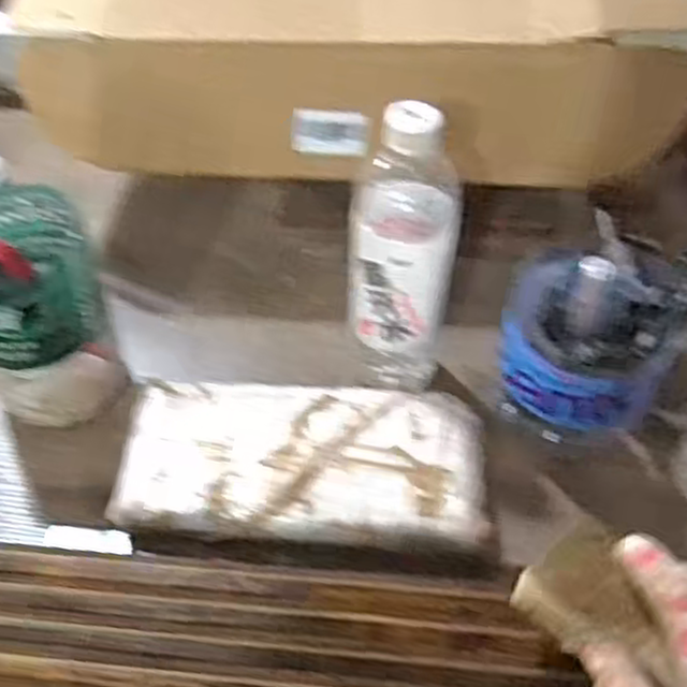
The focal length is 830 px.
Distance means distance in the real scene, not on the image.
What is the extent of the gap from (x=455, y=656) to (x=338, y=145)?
369 mm

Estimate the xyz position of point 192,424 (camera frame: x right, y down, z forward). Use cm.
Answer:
(-10.2, 5.5, 54.8)

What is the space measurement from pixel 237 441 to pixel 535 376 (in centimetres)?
19.9

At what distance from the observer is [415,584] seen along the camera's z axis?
19.25 inches

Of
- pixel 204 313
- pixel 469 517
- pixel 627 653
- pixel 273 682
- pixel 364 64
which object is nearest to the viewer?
pixel 627 653

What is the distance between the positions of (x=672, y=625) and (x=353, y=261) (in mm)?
294

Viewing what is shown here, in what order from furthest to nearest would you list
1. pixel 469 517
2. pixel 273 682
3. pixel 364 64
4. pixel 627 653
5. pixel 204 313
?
pixel 204 313
pixel 364 64
pixel 469 517
pixel 273 682
pixel 627 653

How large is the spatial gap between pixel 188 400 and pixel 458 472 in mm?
187

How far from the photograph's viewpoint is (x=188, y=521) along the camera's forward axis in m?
0.514

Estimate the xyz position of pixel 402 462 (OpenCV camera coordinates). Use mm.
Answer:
(35, 75, 526)

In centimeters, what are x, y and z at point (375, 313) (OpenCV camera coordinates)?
(2.0, -2.0, 57.8)

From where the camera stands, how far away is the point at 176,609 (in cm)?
46.7

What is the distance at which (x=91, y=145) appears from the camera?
0.659 metres

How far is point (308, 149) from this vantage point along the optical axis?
63.5cm

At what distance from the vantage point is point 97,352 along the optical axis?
0.618 metres

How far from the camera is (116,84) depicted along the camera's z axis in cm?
62.0

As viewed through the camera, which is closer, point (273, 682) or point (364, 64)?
point (273, 682)

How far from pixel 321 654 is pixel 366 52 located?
40.5 centimetres

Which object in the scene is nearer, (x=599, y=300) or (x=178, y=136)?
(x=599, y=300)

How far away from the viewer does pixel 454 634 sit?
45.9 cm

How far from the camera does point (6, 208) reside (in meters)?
0.559

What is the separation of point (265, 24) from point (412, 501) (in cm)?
36.7

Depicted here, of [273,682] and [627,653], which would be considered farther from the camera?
[273,682]
